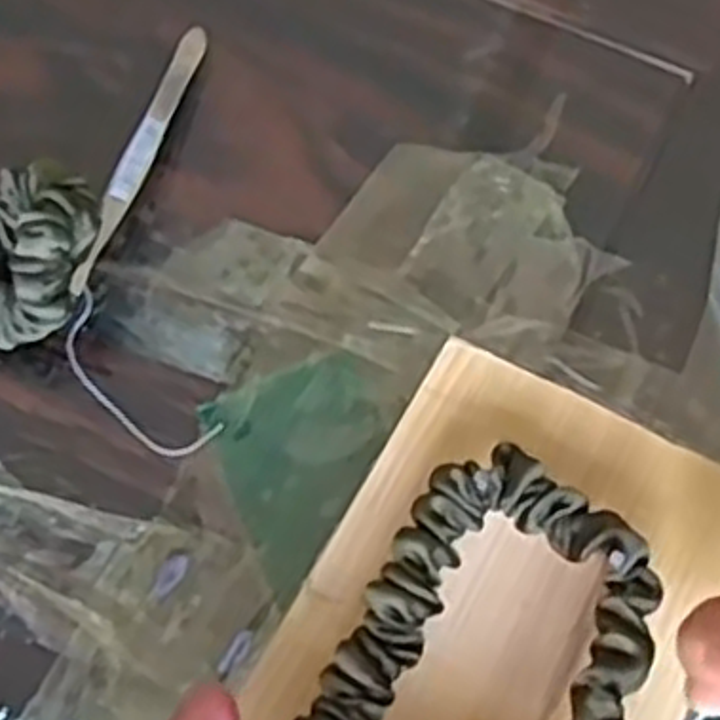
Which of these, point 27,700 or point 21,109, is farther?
point 21,109

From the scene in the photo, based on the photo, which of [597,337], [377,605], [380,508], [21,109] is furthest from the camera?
[21,109]

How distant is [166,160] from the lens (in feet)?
1.020

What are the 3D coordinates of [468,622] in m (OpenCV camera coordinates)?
(0.022, 0.054, 0.242)

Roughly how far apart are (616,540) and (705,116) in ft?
0.466

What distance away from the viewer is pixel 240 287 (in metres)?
0.286

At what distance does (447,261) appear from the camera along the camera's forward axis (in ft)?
0.957

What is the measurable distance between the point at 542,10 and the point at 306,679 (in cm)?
19.5

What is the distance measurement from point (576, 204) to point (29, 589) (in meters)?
0.160

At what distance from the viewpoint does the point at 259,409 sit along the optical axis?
275 mm

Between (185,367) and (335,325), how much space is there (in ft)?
0.130

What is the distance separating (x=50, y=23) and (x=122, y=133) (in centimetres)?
4.2

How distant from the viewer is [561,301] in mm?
285

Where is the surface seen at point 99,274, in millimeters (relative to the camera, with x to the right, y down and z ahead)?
(-64, -21, 294)

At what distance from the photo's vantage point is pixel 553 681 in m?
0.236

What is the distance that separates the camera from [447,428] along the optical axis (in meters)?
0.256

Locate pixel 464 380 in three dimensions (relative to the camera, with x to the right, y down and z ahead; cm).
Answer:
(2.3, 0.5, 25.9)

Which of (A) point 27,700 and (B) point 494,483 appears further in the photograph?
(A) point 27,700

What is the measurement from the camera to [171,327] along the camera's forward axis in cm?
28.5

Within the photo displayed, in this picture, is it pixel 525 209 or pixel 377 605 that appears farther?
pixel 525 209

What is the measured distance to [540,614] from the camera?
0.239 metres

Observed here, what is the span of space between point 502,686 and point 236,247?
0.409 feet

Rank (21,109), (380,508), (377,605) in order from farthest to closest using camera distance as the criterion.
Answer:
(21,109), (380,508), (377,605)
